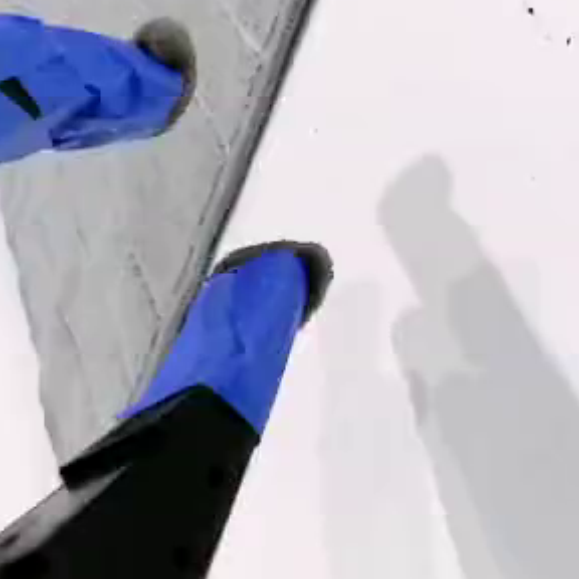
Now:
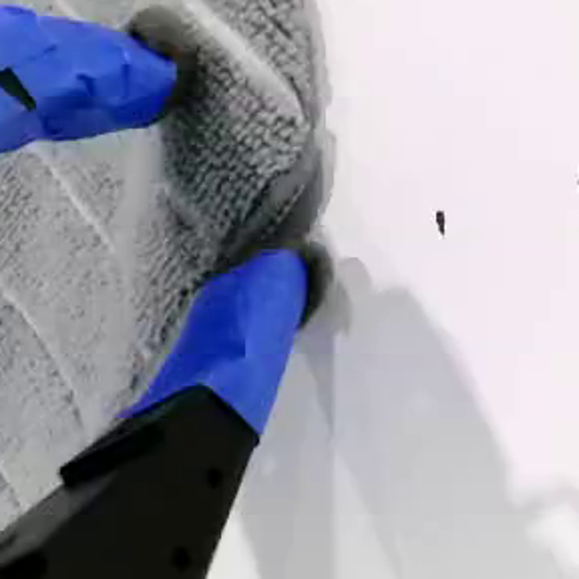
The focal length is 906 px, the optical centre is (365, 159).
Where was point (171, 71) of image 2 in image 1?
moved
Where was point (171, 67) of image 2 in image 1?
moved
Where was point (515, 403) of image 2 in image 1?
out of view
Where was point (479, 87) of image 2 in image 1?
out of view
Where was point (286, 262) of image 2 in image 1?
on the gripper
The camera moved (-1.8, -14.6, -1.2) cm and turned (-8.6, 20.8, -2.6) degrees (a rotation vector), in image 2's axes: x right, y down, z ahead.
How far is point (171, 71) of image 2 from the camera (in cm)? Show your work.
Same point in image 1: it moved, so can't triangulate
Depth by eye ~ 14.6 cm
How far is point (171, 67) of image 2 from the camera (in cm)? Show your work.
Same point in image 1: it moved, so can't triangulate
Depth by eye ~ 14.7 cm
